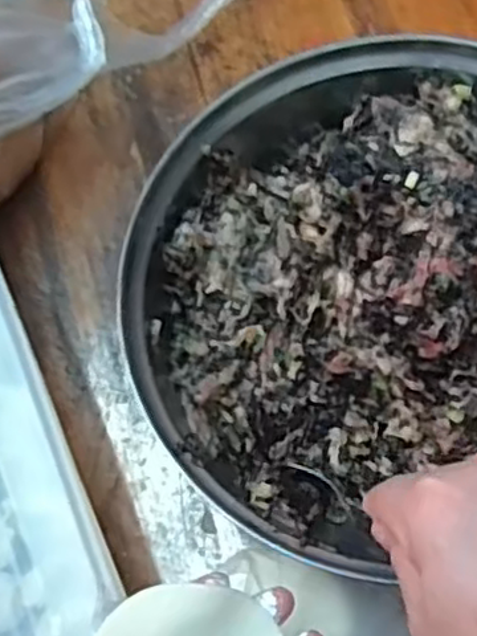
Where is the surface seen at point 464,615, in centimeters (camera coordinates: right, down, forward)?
(6.9, 9.1, 23.5)

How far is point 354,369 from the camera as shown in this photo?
1.317 ft

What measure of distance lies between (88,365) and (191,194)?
0.12 meters

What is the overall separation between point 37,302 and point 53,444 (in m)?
0.10

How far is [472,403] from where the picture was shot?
0.39 metres

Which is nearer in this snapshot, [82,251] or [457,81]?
[457,81]

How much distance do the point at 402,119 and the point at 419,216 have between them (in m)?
0.05

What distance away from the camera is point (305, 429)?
411mm

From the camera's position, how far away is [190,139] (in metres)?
0.42

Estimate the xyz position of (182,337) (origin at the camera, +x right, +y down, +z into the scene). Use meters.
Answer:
(-0.028, 0.011, 0.423)

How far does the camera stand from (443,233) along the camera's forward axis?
1.312 ft

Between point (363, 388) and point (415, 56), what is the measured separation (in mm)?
172

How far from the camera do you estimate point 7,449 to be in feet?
1.38

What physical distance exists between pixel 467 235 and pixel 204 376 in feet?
0.48

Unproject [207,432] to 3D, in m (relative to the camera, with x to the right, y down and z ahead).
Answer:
(-0.015, 0.058, 0.408)

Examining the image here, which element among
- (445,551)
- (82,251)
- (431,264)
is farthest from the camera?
(82,251)

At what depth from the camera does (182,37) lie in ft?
1.72

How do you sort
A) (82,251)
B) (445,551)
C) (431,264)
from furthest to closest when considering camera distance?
(82,251), (431,264), (445,551)

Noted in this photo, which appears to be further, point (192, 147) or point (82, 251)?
point (82, 251)

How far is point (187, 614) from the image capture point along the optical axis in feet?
0.93

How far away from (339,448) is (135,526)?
0.12 metres

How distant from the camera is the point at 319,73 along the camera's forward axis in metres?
0.43

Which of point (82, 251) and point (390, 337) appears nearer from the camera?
point (390, 337)
